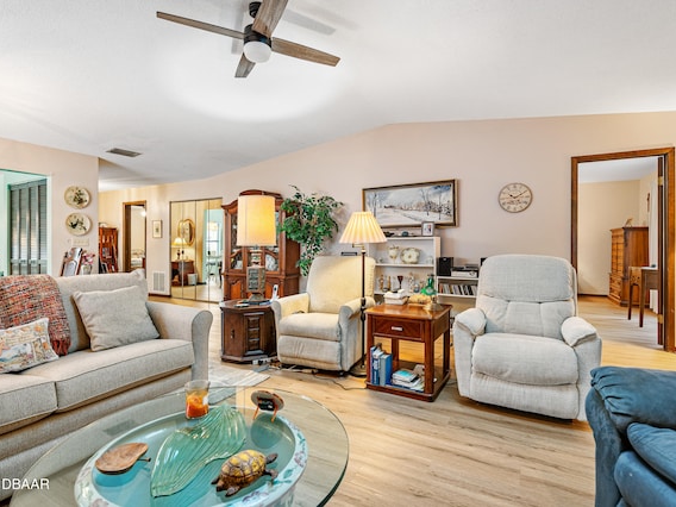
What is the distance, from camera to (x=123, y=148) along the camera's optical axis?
4.54 m

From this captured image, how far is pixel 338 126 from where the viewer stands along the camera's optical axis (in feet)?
14.2

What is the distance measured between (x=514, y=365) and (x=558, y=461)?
0.52 m

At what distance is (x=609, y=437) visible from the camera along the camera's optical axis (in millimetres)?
1110

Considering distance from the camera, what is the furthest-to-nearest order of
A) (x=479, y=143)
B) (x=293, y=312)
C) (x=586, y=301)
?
(x=586, y=301)
(x=479, y=143)
(x=293, y=312)

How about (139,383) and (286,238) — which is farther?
(286,238)

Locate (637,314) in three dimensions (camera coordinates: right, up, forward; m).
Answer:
(4.71, -0.97, 5.42)

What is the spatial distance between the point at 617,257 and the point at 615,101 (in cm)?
451

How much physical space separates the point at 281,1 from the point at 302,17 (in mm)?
604

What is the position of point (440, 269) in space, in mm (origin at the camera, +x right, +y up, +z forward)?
(1185, -186, 3953)

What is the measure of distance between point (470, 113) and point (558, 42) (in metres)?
1.43

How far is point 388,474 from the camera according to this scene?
1689 millimetres

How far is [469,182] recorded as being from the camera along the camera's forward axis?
4067 millimetres

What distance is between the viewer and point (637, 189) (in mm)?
6752

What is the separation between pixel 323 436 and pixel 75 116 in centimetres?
404

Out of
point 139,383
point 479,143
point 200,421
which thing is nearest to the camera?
point 200,421

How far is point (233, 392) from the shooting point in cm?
173

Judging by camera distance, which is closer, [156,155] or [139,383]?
[139,383]

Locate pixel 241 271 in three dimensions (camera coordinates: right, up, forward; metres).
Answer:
(-1.45, -0.28, 5.09)

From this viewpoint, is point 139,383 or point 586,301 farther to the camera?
point 586,301

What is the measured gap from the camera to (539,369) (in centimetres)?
208

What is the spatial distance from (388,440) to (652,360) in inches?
120

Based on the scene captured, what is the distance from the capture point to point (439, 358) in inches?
133
